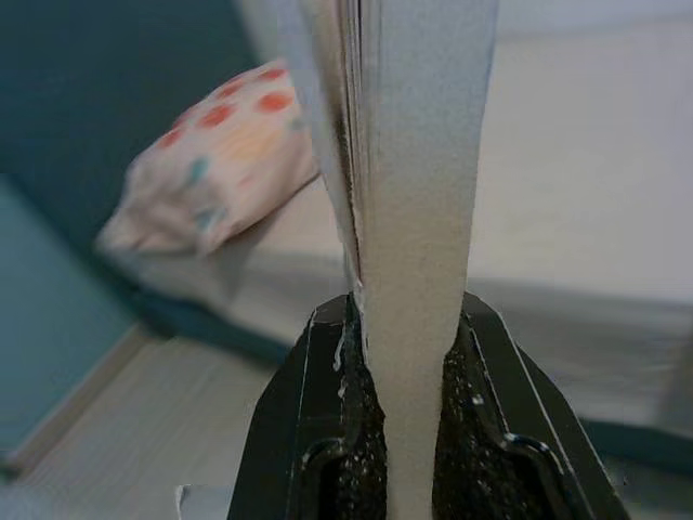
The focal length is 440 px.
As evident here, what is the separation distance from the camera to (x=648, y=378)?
518 millimetres

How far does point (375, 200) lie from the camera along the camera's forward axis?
0.06 metres

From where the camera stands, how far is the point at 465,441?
0.204 ft

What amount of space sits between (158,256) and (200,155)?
25.5cm

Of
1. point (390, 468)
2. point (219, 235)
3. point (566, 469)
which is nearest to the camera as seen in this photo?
point (566, 469)

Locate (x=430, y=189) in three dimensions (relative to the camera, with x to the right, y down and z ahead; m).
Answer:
(0.011, -0.010, 0.059)

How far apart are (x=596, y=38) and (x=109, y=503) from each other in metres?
1.44

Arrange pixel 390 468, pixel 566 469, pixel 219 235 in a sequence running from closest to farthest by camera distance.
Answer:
pixel 566 469 → pixel 390 468 → pixel 219 235

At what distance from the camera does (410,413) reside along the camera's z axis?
7.1cm

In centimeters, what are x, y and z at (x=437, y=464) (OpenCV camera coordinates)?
(1.5, 3.4, 7.4)

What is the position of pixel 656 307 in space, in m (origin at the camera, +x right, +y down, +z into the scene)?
(0.332, 0.050, 0.477)

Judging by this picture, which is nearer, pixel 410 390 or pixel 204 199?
pixel 410 390

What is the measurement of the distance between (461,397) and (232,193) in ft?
2.32

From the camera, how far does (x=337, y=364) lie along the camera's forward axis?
0.07 m

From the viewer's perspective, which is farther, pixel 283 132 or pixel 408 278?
pixel 283 132

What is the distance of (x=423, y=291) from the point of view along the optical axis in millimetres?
63

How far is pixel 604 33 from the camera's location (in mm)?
940

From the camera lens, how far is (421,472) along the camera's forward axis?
7.7 cm

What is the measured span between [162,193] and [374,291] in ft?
2.77

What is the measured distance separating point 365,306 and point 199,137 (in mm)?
826

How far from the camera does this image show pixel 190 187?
77.0cm

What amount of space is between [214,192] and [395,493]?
714mm
